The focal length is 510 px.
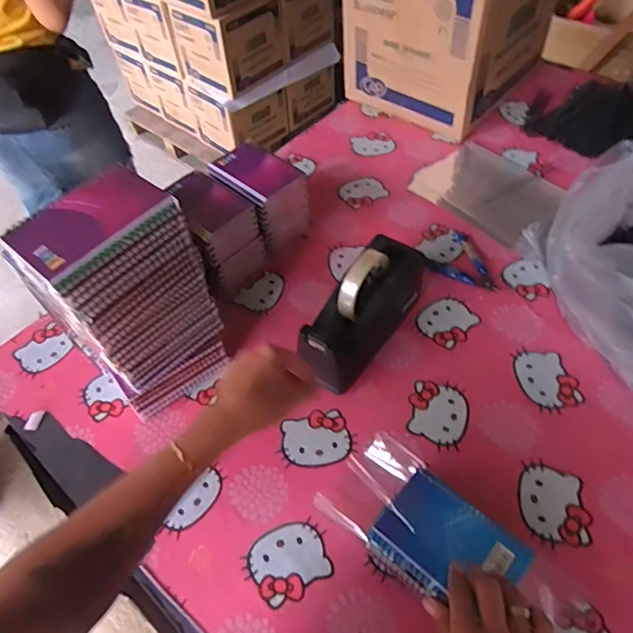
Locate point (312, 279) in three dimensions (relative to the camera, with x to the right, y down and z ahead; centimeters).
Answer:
(-0.7, -5.8, 79.4)

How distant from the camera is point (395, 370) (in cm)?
67.7

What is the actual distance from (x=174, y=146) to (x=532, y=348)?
2.427 metres

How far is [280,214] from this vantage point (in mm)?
787

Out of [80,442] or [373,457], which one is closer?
[373,457]

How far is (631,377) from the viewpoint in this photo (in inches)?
24.59

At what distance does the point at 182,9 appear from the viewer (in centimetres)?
200.5

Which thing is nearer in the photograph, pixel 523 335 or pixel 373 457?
pixel 373 457

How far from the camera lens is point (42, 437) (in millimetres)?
657

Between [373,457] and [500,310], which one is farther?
[500,310]

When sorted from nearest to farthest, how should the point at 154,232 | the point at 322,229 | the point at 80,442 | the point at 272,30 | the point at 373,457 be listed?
the point at 154,232, the point at 373,457, the point at 80,442, the point at 322,229, the point at 272,30

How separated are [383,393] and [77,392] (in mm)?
415

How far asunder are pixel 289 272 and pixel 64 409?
37.5 centimetres

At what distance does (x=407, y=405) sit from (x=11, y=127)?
3.784ft

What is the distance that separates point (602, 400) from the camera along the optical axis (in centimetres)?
63.3

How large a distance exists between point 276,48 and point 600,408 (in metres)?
2.076

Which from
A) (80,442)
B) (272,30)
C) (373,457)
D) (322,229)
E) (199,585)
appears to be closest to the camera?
(199,585)

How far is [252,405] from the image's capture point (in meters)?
0.454

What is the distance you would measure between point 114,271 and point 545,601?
1.670 feet

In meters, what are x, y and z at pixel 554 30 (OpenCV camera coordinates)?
(0.997, -1.199, 2.133)

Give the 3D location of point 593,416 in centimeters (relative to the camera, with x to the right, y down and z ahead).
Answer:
(33.9, 12.2, 62.1)

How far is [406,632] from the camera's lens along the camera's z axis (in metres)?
0.498

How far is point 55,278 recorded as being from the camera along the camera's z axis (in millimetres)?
425
